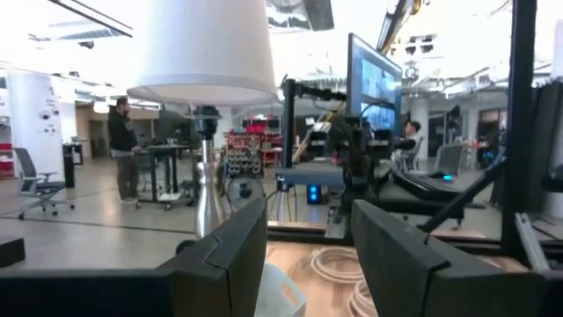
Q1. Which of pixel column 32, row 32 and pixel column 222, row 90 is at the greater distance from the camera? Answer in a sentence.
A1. Pixel column 32, row 32 is farther.

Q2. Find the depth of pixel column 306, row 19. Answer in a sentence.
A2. I'd estimate 401 centimetres.

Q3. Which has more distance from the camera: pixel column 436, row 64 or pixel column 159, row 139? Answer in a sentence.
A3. Pixel column 436, row 64 is further.

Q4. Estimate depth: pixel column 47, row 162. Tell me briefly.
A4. Roughly 383 centimetres from the viewpoint.

